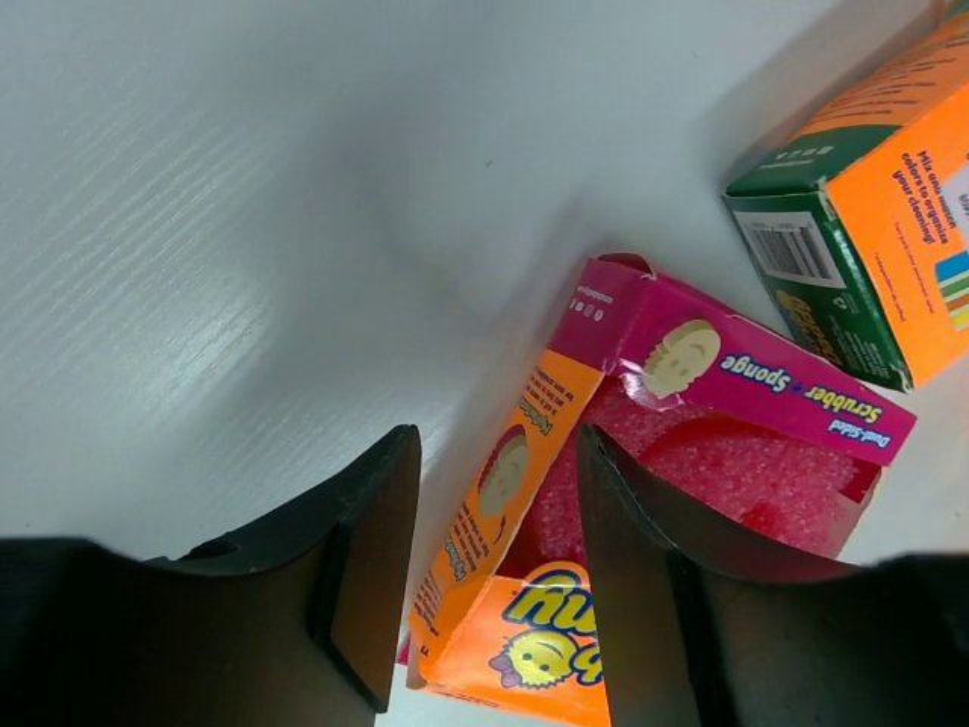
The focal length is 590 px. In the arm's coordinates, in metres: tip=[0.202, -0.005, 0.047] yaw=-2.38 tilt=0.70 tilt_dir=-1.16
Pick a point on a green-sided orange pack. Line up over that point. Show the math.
Green-sided orange pack: at (894, 197)
Where the gripper would land: (463, 401)
Offset right in the image ≈ 0.100 m
Offset up in the image ≈ 0.059 m
Image right, in the arm's axes = (cos(yaw), sin(yaw)) = (cos(-2.38), sin(-2.38)) = (-0.724, -0.690)
Image up, in the arm's axes = (-sin(yaw), cos(yaw)) = (0.690, -0.724)
Move = offset right × image right + offset up × image up = 0.100 × (-0.724, -0.690) + 0.059 × (0.690, -0.724) = (-0.032, -0.112) m
Goal = tip + move = (0.202, -0.005) + (-0.032, -0.112) = (0.170, -0.117) m
Length of the move = √((-0.032)² + (-0.112)²) = 0.116 m
Lined up to begin with (within 0.02 m)? 0.116 ≥ 0.02, so no
